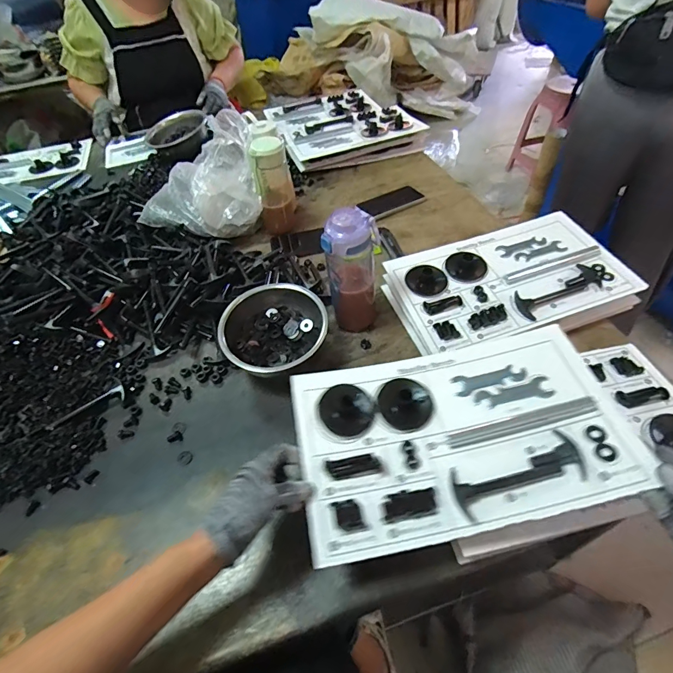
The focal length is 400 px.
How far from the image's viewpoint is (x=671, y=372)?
1.526m

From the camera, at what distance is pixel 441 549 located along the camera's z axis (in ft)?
1.531

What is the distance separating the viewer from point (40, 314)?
72.0cm

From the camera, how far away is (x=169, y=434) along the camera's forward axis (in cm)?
60.5

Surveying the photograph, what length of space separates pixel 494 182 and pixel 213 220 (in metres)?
1.983

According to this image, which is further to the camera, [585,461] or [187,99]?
[187,99]

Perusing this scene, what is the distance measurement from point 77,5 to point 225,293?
1.275 meters

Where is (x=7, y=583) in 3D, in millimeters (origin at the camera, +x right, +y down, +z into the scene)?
(-403, 303, 489)

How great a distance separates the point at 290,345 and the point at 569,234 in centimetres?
55.0

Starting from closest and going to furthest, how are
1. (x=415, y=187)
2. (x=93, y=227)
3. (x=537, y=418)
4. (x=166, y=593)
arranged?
(x=166, y=593) < (x=537, y=418) < (x=93, y=227) < (x=415, y=187)

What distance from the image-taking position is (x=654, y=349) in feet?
5.078

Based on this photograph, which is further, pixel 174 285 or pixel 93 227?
pixel 93 227

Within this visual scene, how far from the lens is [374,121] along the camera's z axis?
3.759 feet

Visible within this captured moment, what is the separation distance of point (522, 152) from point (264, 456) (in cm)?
256.5

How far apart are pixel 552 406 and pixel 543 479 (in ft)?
0.302

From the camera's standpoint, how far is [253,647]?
42.7 centimetres

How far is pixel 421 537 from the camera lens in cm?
42.1

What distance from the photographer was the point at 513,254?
28.51 inches

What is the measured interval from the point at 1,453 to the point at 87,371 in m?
0.164

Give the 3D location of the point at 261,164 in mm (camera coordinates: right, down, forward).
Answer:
(-150, -344, 797)

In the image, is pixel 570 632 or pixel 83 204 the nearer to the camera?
pixel 570 632

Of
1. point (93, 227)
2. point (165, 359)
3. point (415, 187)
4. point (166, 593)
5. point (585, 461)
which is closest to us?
point (166, 593)

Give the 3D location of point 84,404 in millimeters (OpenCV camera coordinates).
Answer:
(-405, 109, 640)
